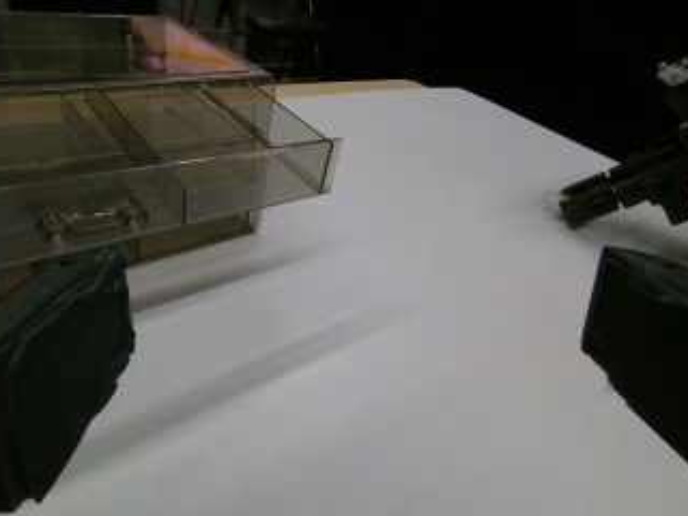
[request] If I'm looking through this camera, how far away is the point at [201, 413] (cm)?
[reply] 20.0cm.
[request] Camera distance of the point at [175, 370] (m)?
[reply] Roughly 0.214m.
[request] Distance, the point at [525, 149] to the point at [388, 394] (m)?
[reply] roughly 0.424m
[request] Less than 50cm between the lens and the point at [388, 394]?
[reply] yes
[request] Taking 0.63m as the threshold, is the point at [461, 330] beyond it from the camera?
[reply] no
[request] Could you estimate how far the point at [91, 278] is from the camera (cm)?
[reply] It's about 7.7cm away.
